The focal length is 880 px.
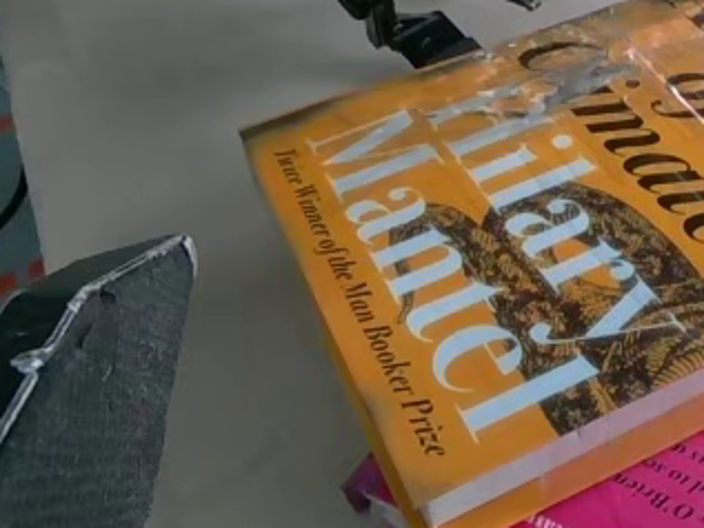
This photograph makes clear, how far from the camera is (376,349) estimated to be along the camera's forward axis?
0.241 m

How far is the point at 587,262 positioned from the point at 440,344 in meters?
0.049

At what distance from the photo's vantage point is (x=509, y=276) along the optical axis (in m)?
0.250

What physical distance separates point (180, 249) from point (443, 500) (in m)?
0.132

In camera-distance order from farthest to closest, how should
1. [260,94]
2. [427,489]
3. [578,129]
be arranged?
[260,94] → [578,129] → [427,489]

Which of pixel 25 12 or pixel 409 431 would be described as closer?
pixel 409 431

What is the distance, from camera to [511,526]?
0.225 meters

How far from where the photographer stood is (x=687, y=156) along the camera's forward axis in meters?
0.266

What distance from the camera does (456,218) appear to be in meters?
0.267

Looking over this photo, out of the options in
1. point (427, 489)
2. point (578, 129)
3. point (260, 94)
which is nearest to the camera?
point (427, 489)

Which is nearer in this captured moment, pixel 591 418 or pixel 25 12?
pixel 591 418

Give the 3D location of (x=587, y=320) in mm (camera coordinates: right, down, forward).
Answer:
(64, 15, 236)

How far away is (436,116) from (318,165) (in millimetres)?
45

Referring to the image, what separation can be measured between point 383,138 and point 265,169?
41 mm

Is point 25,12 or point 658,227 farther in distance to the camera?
point 25,12

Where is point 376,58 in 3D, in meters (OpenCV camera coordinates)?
(0.013, -0.104, 0.438)

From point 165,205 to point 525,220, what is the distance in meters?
0.181

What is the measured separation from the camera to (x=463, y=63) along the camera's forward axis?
12.55 inches

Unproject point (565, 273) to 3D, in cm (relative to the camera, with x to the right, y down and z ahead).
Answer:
(6.1, 0.3, 24.6)

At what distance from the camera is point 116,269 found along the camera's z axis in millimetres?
85

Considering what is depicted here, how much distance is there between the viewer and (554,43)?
1.041 ft

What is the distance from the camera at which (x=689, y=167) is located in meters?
0.263

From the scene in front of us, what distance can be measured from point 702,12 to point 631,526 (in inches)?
7.73
